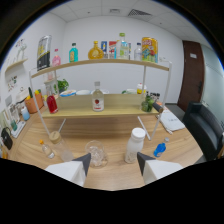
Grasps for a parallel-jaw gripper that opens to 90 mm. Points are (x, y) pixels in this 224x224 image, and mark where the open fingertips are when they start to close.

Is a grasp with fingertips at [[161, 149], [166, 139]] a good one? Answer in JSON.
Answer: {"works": true}

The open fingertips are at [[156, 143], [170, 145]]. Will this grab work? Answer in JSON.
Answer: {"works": false, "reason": "blocked"}

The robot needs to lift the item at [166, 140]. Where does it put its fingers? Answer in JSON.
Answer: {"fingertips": [[159, 147], [168, 142]]}

